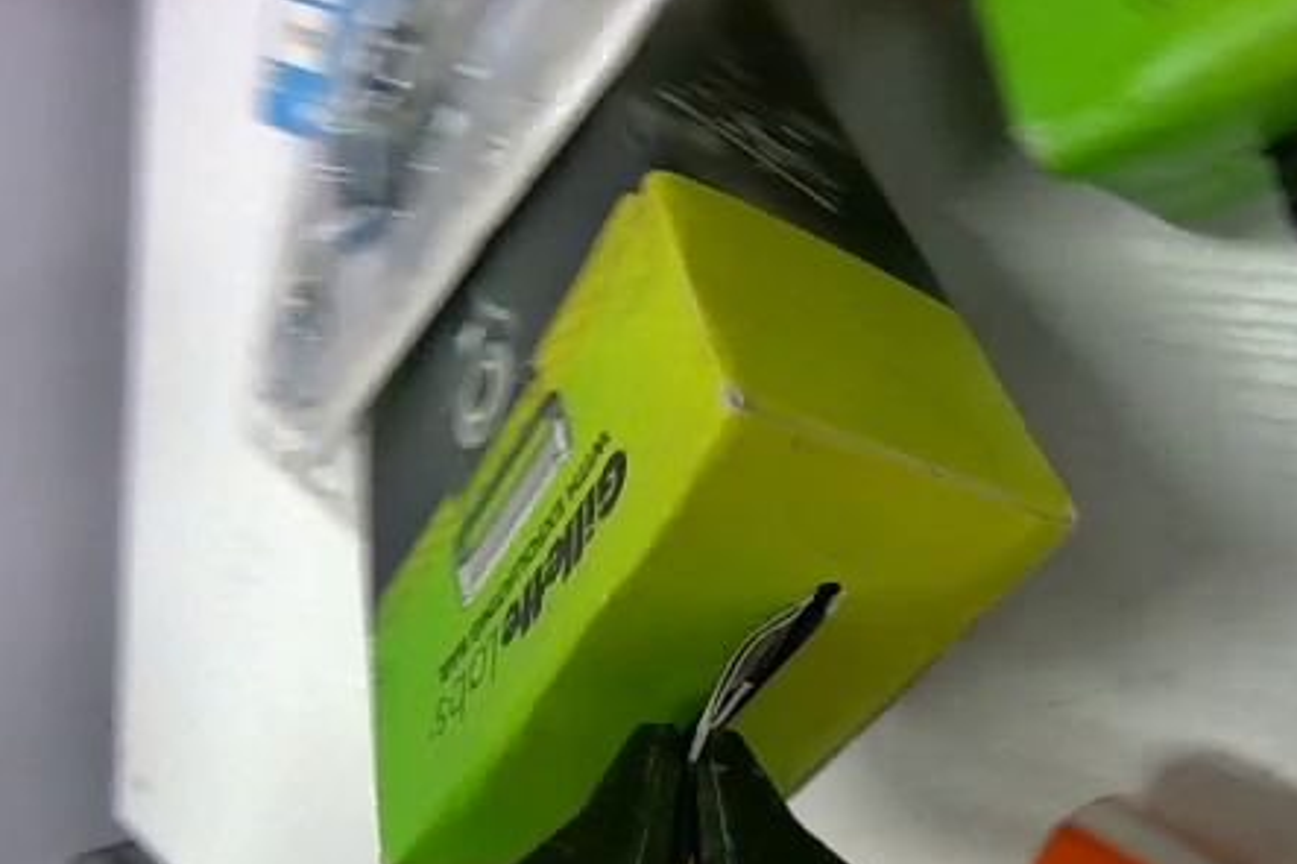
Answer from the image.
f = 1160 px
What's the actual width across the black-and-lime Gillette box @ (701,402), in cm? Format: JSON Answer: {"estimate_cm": 11.7}
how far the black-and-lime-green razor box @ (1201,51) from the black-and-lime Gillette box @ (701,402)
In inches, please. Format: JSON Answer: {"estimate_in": 3.2}
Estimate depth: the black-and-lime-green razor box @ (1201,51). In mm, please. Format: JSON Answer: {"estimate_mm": 141}
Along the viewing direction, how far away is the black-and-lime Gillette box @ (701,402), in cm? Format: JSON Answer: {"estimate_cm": 12.2}
